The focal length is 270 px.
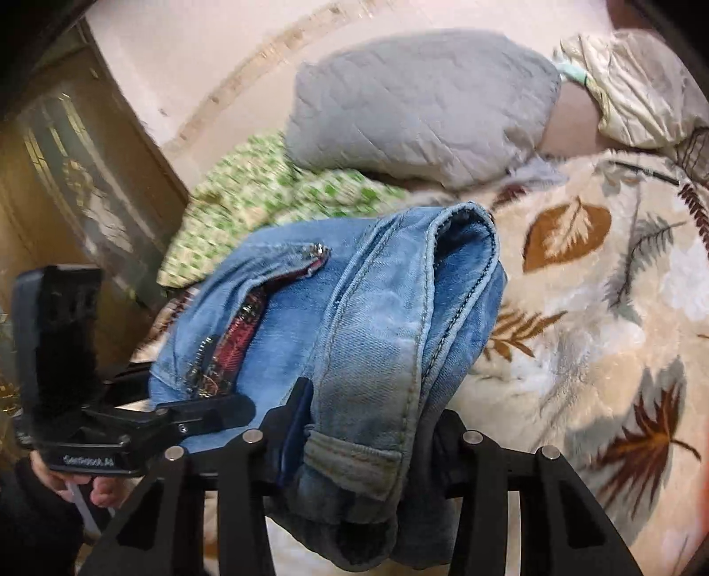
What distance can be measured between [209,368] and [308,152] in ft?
1.760

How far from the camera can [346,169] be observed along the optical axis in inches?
19.34

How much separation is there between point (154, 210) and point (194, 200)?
492 millimetres

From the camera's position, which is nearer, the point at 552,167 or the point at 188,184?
the point at 552,167

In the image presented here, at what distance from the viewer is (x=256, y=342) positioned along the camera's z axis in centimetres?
14.2

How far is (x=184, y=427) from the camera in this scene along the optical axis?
0.334ft

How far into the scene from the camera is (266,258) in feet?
0.516

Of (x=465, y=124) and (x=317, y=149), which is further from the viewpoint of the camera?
(x=317, y=149)

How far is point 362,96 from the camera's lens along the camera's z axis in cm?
40.4

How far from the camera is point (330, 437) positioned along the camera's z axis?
0.264ft

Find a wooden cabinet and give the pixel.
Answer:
(66, 177)

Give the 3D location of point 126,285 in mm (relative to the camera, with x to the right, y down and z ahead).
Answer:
(-951, -113, 814)

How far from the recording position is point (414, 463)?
77 mm

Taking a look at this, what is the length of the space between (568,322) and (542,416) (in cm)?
8.0

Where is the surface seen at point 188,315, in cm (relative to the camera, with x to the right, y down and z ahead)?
(-10.8, 0.2, 15.0)

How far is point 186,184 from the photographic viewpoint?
100.6 cm

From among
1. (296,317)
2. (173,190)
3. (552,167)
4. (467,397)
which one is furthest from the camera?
(173,190)

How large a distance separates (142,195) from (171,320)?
0.781m
